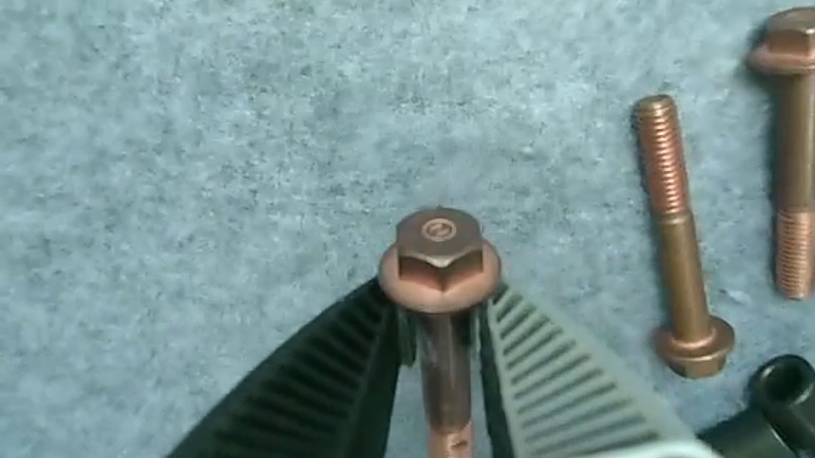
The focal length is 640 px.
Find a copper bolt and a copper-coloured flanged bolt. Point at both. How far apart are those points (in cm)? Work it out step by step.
Copper bolt: pixel (441, 269), depth ≈ 11.0 cm
Copper-coloured flanged bolt: pixel (693, 343), depth ≈ 16.6 cm
Gap across the image ≈ 6.8 cm
Depth gap = 16.6 - 11.0 = 5.6 cm
Total distance = sqrt(gap across the image^2 + depth gap^2) = sqrt(6.8^2 + 5.6^2) = 8.8 cm
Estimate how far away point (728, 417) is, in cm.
19.0
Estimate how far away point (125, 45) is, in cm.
15.1
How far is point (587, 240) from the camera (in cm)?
16.9
